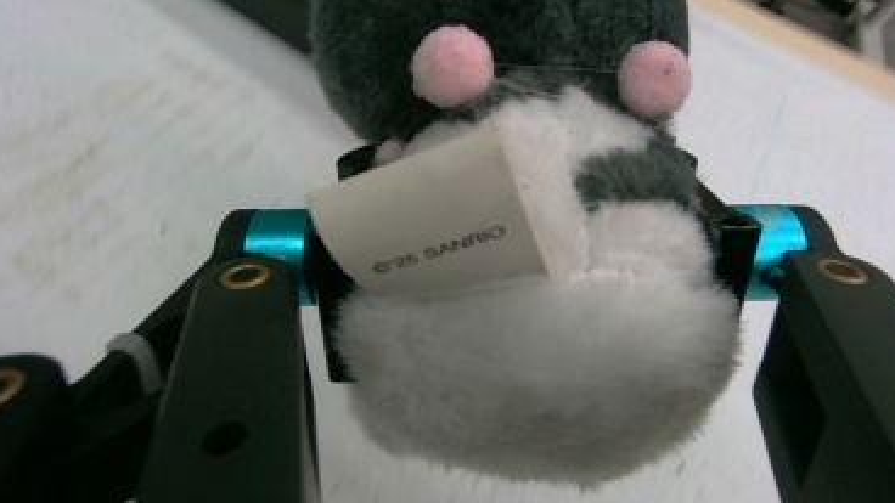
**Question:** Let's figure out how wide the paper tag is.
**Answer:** 2.1 cm

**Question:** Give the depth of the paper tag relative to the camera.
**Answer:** 7.4 cm

